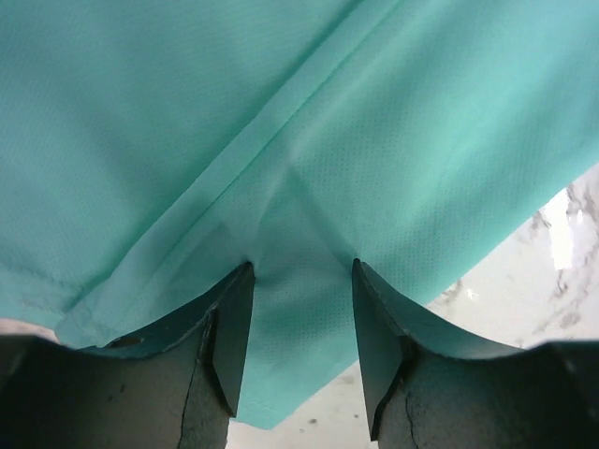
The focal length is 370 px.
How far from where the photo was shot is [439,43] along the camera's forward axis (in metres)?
0.120

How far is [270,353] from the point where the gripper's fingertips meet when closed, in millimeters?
50

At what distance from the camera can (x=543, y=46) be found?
0.127 metres

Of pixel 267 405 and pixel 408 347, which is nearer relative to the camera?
pixel 408 347

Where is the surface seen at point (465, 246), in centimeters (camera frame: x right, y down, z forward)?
(6.9, 0.9, 15.7)

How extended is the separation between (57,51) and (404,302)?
12.9cm

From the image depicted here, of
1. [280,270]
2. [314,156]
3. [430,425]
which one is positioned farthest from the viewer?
[280,270]

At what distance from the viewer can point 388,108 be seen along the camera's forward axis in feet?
0.420

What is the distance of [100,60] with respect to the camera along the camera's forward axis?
0.114m

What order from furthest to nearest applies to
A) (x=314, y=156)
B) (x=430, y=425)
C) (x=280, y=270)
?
(x=280, y=270)
(x=314, y=156)
(x=430, y=425)

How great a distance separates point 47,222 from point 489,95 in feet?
0.557

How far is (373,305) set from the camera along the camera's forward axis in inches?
4.10

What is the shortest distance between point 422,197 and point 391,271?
3.5cm

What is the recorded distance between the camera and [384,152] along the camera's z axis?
134 mm

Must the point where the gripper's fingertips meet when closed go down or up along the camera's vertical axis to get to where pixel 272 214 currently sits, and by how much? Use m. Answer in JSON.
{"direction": "up", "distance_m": 0.023}

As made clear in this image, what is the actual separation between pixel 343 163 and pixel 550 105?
0.273 feet

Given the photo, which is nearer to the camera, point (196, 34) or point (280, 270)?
point (196, 34)

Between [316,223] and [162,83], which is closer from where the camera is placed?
[162,83]

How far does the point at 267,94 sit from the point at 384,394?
0.322 ft

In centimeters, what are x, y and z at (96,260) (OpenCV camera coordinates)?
(-8.2, 1.4, 14.4)

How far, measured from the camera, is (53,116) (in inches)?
4.70

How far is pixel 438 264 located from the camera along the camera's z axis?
159 mm

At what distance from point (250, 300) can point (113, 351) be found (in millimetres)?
73

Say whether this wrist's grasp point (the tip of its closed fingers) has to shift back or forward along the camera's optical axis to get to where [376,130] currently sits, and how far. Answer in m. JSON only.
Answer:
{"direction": "back", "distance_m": 0.018}

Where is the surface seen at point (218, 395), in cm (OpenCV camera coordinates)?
(-2.2, 4.2, 9.1)

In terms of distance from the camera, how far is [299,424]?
22.2 centimetres

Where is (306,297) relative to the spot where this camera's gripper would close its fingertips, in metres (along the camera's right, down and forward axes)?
(0.002, 0.013, 0.012)
